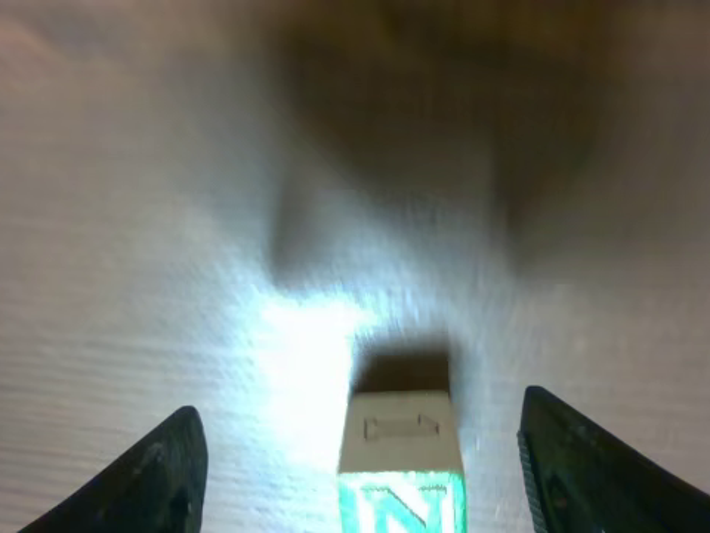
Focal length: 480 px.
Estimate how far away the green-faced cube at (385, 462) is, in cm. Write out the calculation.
Physical size ≈ 2.8 cm
Edge pixels: (340, 462), (460, 462)
Size in the image = 460 - 340 = 120 px
Distance from the camera = focal length · physical size / size in the image = 480 · 2.8 / 120 = 11.2 cm
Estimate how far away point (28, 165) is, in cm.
12.4
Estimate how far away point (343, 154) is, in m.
0.117
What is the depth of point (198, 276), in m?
0.131
